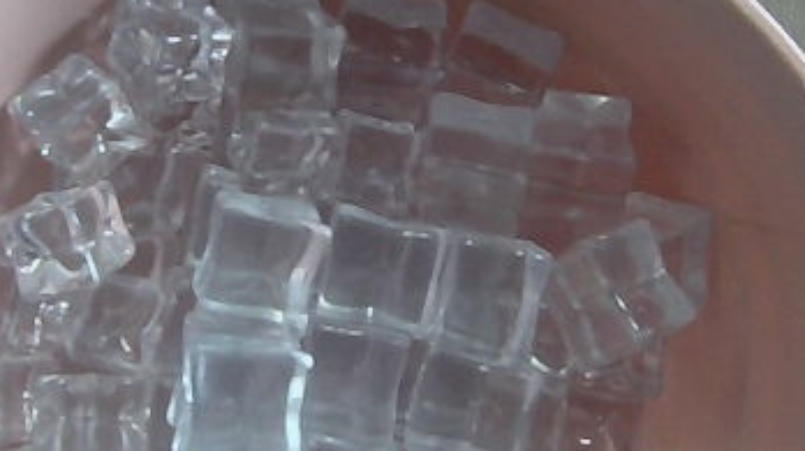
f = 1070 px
Prompt: If I flick the pink bowl at (x=792, y=401) sideways toward whichever left-or-right border of the image is farthest, does it go left or right?
Response: left

Prompt: In which direction, left or right, would the pink bowl at (x=792, y=401) travel across the frame if it were brought toward the middle?
Response: left

Prompt: If a printed copy of the photo were rotated by 180 degrees once, where would the ice at (x=65, y=239) be, left or right?
Response: right

